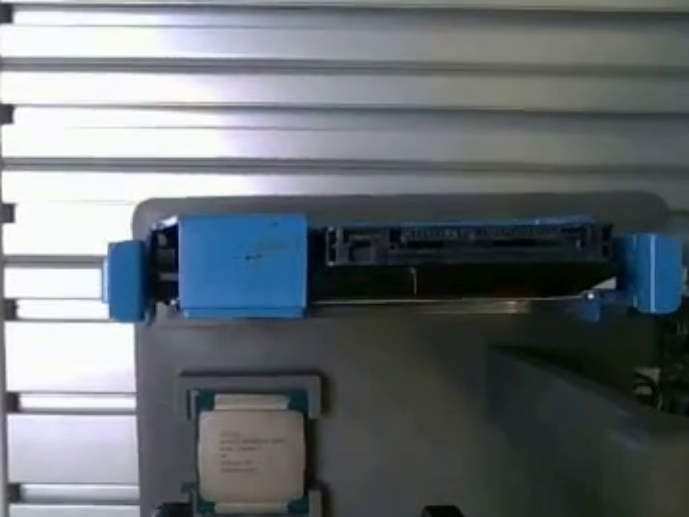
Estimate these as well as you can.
Q1. Roughly how far is the point at [112, 179] from the cpu at [250, 456] in the actual scene, in cm?
A1. about 12.6 centimetres

Q2. distance from camera to the cpu at [250, 456], in cm?
A2. about 29.3 centimetres

Q3. How far away does the grey fixture at [438, 396] sit from the point where this was shot, in cm?
A3. about 31.7 centimetres

Q4. Give me the depth of the point at [561, 195]. Report lengths in cm.
A4. about 32.5 centimetres

Q5. Can you tell how far the point at [66, 494] is from the camera, in cm?
A5. about 30.6 centimetres

Q6. Straight-line distance, the grey fixture at [438, 396] to the point at [212, 22], in cm?
A6. about 17.9 centimetres

